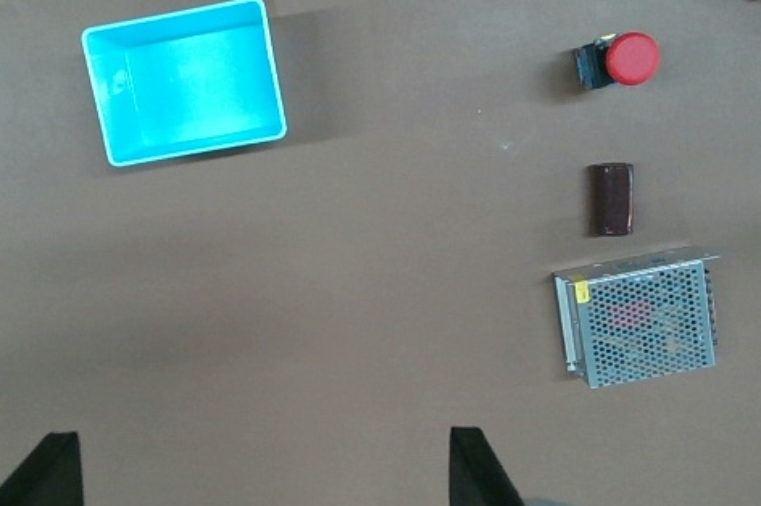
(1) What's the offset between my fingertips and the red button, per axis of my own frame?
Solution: Looks like 10 inches to the right, 6 inches up and 12 inches forward.
